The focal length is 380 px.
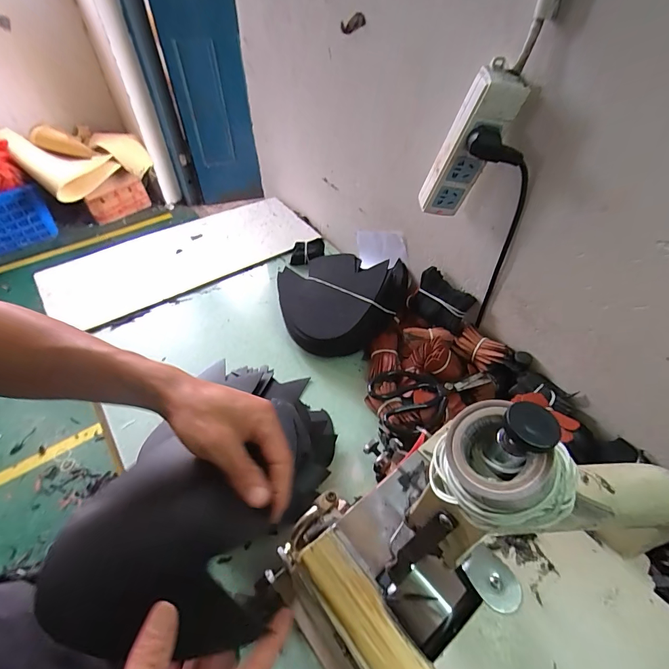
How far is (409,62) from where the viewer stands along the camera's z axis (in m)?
0.57

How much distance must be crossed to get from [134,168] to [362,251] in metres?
1.56

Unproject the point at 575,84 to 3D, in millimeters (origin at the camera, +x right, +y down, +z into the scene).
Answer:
(233, -242, 363)

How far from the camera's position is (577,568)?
0.32 meters

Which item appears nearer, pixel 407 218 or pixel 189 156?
pixel 407 218

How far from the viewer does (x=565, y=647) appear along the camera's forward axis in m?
0.28

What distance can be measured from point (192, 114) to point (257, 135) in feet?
4.05

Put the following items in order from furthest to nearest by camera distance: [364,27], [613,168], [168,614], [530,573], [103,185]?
[103,185], [364,27], [613,168], [530,573], [168,614]

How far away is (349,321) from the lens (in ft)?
1.99

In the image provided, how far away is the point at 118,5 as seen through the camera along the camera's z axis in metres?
1.50

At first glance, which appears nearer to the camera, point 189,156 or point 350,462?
point 350,462

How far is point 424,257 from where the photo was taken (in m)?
0.65

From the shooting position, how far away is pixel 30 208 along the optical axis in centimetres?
173.8

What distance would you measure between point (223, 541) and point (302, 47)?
0.79 metres

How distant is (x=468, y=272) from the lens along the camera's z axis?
58.0 cm

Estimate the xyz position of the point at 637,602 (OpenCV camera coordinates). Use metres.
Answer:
(0.244, 0.216, 0.302)

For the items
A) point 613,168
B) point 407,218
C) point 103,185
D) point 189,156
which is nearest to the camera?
point 613,168

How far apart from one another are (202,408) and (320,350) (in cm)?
34.1

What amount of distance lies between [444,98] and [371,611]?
0.71m

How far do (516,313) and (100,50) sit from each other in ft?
6.78

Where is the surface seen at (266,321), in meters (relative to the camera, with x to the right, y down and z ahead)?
(-0.126, -0.023, 0.697)

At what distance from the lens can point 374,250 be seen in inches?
30.10

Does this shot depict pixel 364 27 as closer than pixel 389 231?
Yes
